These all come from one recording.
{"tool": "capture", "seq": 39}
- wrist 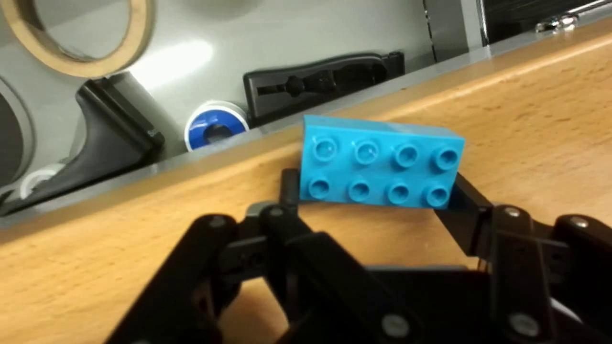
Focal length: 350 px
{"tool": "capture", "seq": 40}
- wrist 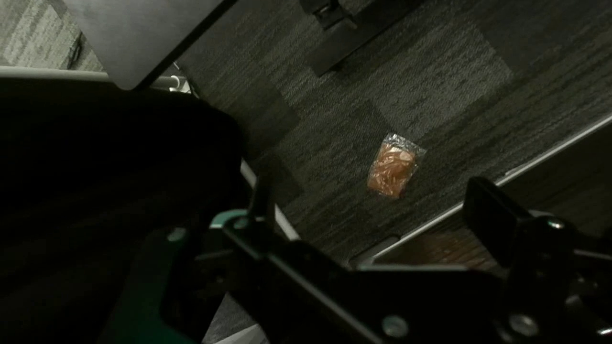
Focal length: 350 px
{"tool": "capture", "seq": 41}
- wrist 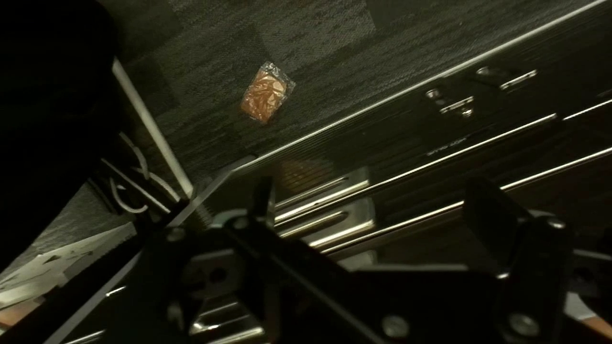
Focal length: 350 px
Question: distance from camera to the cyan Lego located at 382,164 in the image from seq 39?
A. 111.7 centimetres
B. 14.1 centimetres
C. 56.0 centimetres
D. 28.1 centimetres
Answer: B

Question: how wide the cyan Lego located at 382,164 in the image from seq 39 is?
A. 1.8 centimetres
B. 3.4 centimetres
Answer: B

